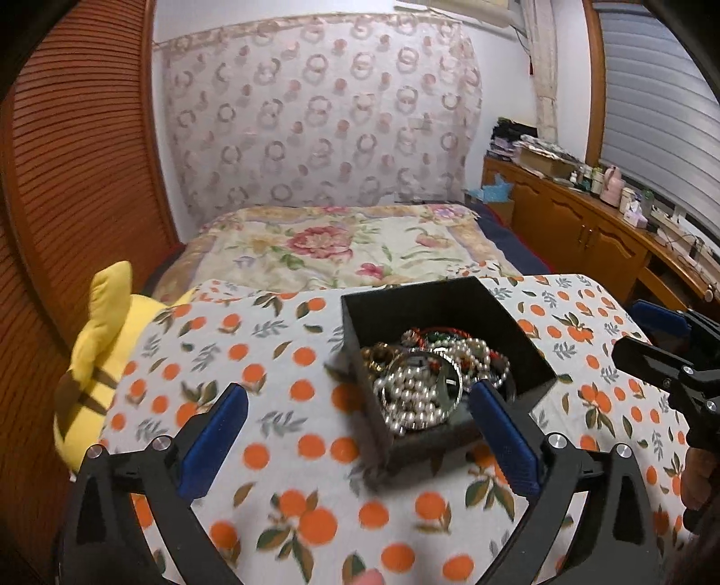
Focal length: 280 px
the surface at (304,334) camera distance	10.5 inches
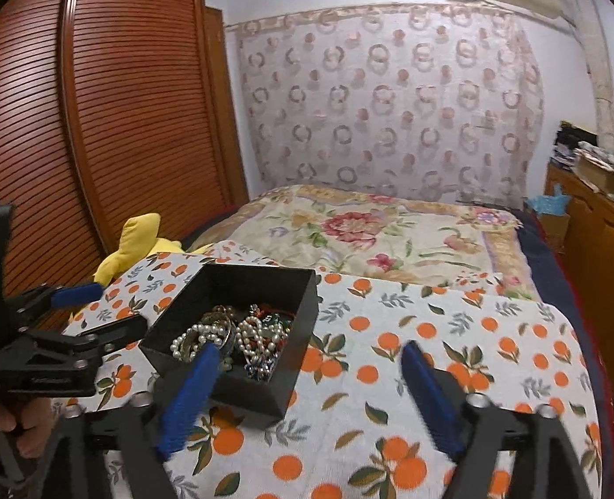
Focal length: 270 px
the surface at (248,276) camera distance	10.9 inches
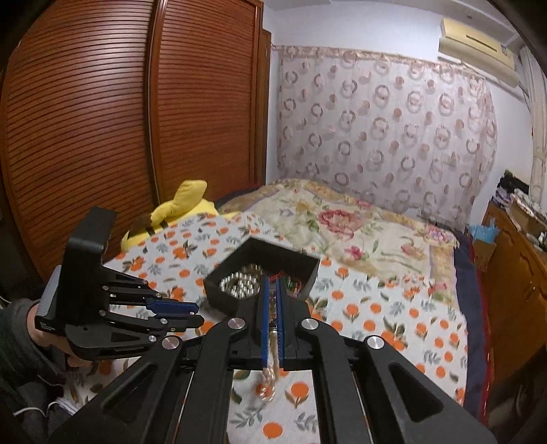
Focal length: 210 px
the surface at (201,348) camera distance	2.5 inches
